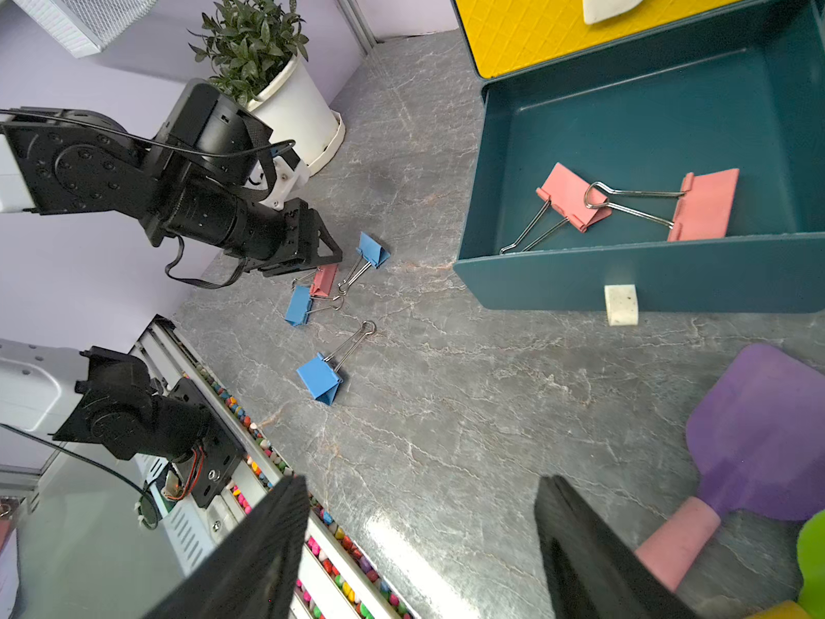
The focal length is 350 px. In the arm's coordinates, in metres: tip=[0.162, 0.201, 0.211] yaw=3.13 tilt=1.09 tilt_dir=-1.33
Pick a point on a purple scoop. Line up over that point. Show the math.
Purple scoop: at (788, 437)
Spot straight below the gripper: (540, 527)
Error right in the image ≈ 0.152 m
Error up in the image ≈ 0.041 m
Image right, in the arm's axes = (cos(yaw), sin(yaw)) = (cos(3.13), sin(3.13)) = (-1.000, 0.012)
Image up, in the arm's axes = (-sin(yaw), cos(yaw)) = (-0.012, -1.000)
Move = error right * image right + error up * image up = 0.152 * (-1.000, 0.012) + 0.041 * (-0.012, -1.000) = (-0.152, -0.039) m
Target = tip + move = (0.162, 0.201) + (-0.152, -0.039) = (0.010, 0.162) m
Distance to move = sqrt((-0.152)^2 + (-0.039)^2) = 0.157 m
Already lined up (within 0.02 m)? 0.157 >= 0.02, so no
